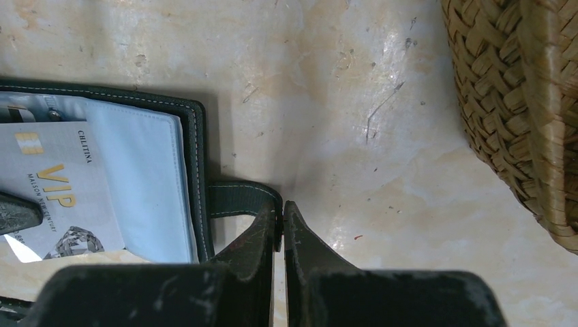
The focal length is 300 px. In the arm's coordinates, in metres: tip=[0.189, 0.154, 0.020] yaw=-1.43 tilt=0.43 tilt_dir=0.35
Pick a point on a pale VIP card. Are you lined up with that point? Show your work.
Pale VIP card: pixel (53, 174)
Going straight down, the gripper lands at: (283, 196)
Gap right in the picture: about -0.115 m
Gap up in the picture: about 0.014 m
Picture right, in the arm's axes = (cos(yaw), sin(yaw)) = (cos(-1.43), sin(-1.43)) = (0.140, -0.990)
Picture up, in the arm's axes = (-sin(yaw), cos(yaw)) = (0.990, 0.140)
Move = gap right * picture right + gap up * picture up = -0.115 * (0.140, -0.990) + 0.014 * (0.990, 0.140) = (-0.002, 0.116) m
Goal = tip + move = (0.189, 0.154) + (-0.002, 0.116) = (0.187, 0.270) m
Distance to move = sqrt((-0.002)^2 + 0.116^2) = 0.116 m
Lined up (within 0.02 m)? 0.116 >= 0.02, so no
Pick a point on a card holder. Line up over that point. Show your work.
Card holder: pixel (127, 112)
Going straight down, the gripper lands at: (283, 196)
Gap right in the picture: about -0.069 m
Gap up in the picture: about 0.046 m
Picture right, in the arm's axes = (cos(yaw), sin(yaw)) = (cos(-1.43), sin(-1.43)) = (0.140, -0.990)
Picture up, in the arm's axes = (-sin(yaw), cos(yaw)) = (0.990, 0.140)
Move = gap right * picture right + gap up * picture up = -0.069 * (0.140, -0.990) + 0.046 * (0.990, 0.140) = (0.036, 0.075) m
Goal = tip + move = (0.189, 0.154) + (0.036, 0.075) = (0.225, 0.229) m
Distance to move = sqrt(0.036^2 + 0.075^2) = 0.083 m
Lined up already (within 0.02 m)? 0.083 >= 0.02, so no
